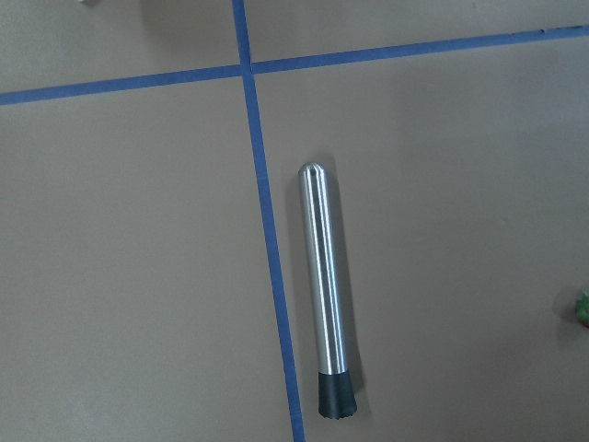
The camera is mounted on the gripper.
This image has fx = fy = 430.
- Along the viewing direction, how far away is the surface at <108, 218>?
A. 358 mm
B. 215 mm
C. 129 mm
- A. 358 mm
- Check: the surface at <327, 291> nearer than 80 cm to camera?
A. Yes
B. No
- A. Yes
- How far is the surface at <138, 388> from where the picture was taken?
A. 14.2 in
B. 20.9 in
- A. 14.2 in
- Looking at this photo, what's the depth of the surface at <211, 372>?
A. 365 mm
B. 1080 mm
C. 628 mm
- A. 365 mm
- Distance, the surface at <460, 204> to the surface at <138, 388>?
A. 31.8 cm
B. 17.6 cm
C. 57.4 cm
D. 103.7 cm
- A. 31.8 cm
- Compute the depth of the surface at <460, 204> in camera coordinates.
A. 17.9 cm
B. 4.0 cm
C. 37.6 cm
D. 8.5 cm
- C. 37.6 cm
